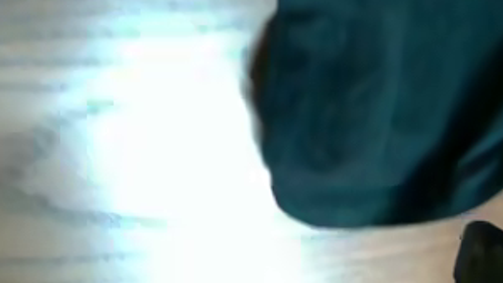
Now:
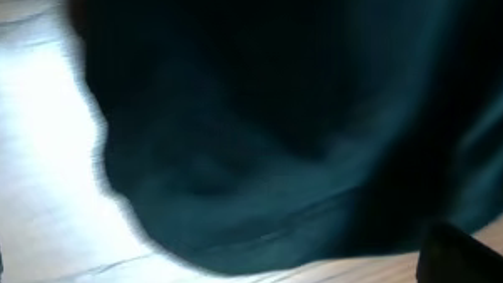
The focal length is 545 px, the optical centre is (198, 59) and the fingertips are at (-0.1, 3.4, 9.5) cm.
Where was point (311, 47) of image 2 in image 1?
[376, 97]
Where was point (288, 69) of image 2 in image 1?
[362, 107]
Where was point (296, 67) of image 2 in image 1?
[367, 107]
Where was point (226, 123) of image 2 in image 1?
[326, 129]
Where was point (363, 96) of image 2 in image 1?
[403, 128]
